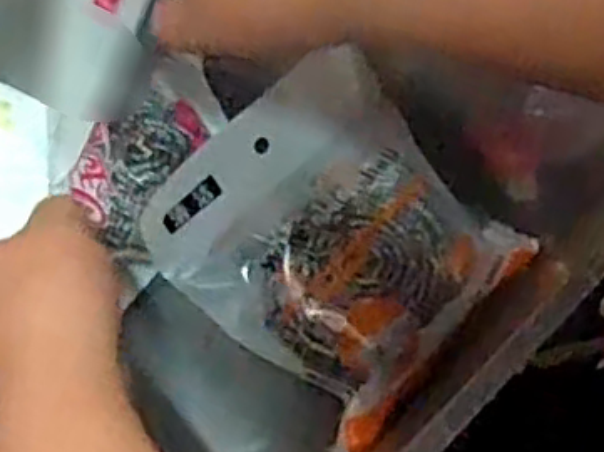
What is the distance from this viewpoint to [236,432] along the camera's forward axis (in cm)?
46.4

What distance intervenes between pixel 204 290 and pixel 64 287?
0.467ft

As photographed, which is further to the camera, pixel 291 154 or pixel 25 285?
pixel 291 154

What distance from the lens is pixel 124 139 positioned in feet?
1.515

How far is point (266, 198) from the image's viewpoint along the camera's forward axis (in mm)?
461

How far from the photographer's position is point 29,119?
47.8 centimetres

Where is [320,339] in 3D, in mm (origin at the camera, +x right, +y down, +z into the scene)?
(8, 51, 445)

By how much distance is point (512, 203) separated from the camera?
490mm

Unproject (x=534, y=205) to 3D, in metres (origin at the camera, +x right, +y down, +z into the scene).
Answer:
(0.112, -0.010, 0.479)

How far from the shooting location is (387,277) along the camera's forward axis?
17.67 inches

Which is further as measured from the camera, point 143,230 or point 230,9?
point 143,230

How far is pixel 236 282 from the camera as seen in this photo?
0.453 m

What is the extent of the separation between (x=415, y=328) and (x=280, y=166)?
0.325 ft

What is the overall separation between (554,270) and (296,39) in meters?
0.181

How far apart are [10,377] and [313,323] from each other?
18.0 cm

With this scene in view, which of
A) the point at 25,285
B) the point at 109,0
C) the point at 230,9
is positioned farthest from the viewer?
the point at 109,0

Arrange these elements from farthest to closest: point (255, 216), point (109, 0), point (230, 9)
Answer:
point (255, 216)
point (109, 0)
point (230, 9)

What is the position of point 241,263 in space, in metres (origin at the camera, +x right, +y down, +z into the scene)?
(-0.028, 0.017, 0.453)

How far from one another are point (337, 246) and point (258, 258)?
0.037m

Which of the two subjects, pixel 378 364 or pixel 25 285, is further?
pixel 378 364

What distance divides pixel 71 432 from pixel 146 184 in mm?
201

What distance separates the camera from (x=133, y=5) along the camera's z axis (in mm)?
418

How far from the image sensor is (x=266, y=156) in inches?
18.26
